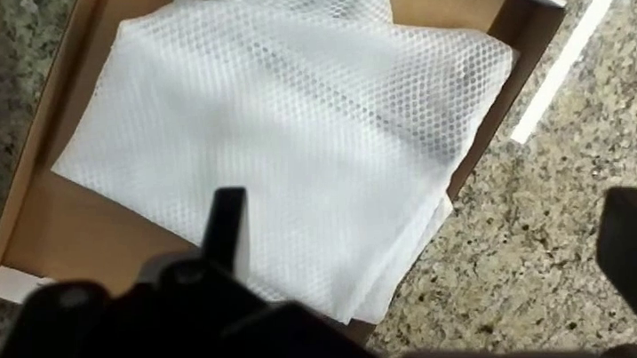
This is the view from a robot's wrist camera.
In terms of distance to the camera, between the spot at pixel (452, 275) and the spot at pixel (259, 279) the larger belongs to the spot at pixel (452, 275).
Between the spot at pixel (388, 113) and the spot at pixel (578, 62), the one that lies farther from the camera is the spot at pixel (578, 62).
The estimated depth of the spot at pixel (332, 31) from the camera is 18.0 in.
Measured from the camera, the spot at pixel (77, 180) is 20.3 in away.
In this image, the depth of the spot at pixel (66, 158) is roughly 19.8 in.
